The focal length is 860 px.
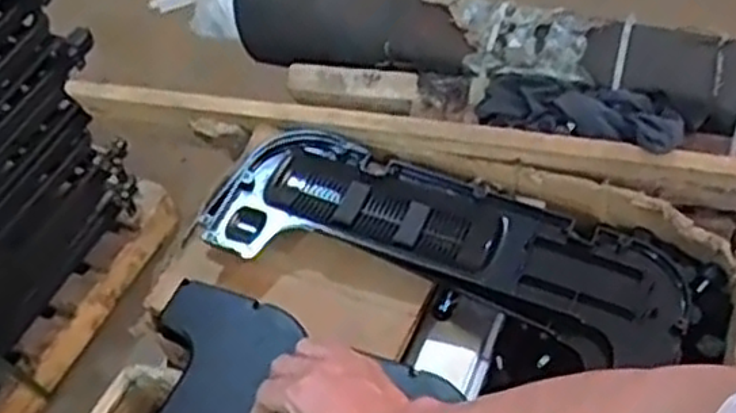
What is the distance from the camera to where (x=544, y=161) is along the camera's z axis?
3.078 feet

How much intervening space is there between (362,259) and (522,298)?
0.561 feet

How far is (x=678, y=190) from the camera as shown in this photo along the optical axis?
3.032 feet

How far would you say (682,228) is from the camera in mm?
882

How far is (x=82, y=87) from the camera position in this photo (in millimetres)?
1086

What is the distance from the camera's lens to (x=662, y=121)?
91.8cm

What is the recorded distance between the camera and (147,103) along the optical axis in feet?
3.481

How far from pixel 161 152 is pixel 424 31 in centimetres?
113.0

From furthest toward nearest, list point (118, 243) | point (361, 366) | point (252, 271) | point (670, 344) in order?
point (118, 243), point (252, 271), point (670, 344), point (361, 366)

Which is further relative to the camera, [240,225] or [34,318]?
[34,318]

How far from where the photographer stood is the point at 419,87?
1.066 meters

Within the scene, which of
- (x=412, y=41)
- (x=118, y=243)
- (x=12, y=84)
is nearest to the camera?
(x=412, y=41)

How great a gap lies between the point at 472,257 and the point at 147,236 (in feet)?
4.044

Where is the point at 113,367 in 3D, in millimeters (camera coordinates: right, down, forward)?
(-549, 352, 1903)

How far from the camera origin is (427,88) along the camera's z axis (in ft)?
3.483

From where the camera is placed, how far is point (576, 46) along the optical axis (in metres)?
0.996

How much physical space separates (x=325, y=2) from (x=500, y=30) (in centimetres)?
22.7

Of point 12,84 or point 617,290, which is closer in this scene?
point 617,290

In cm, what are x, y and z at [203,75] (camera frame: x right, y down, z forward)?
(-39.4, -31.6, 217.6)

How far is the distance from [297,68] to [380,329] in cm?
40.2

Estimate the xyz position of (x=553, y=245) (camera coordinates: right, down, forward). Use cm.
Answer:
(19.7, 4.1, 89.6)

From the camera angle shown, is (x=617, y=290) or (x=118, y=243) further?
(x=118, y=243)

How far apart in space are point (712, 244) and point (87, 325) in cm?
140.4
